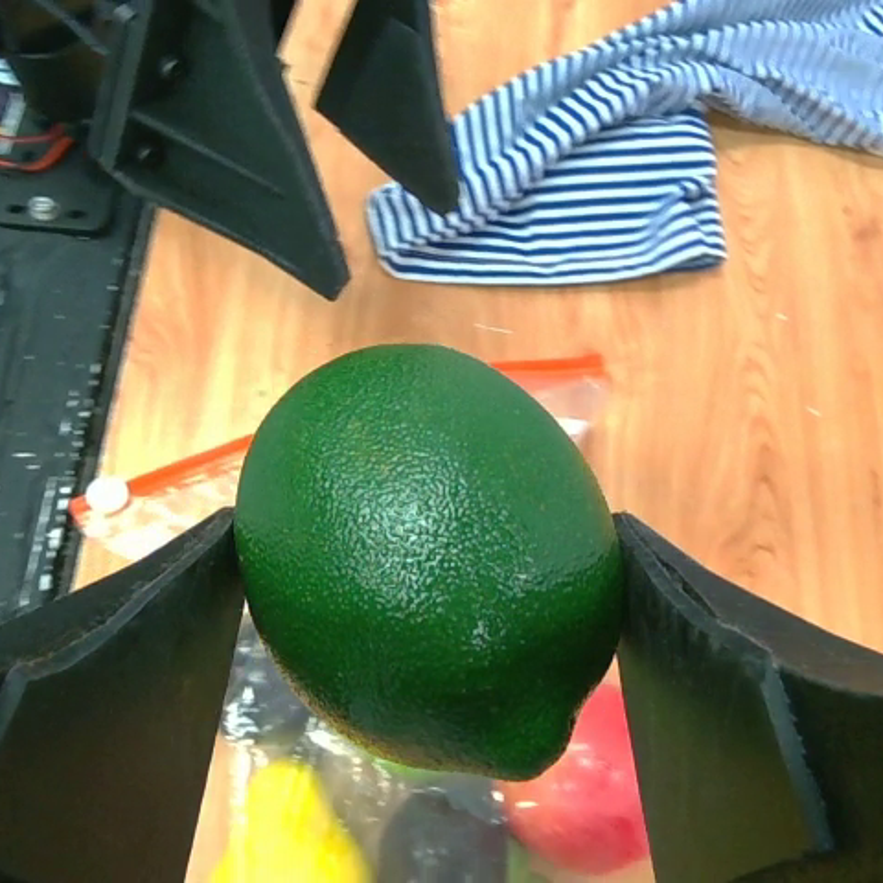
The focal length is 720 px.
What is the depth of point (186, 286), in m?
0.42
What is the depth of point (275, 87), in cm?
20.4
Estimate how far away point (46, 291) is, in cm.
41.4
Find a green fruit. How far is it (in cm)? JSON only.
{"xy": [431, 552], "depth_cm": 10.5}
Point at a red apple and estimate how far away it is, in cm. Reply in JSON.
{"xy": [578, 814], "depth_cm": 28.6}
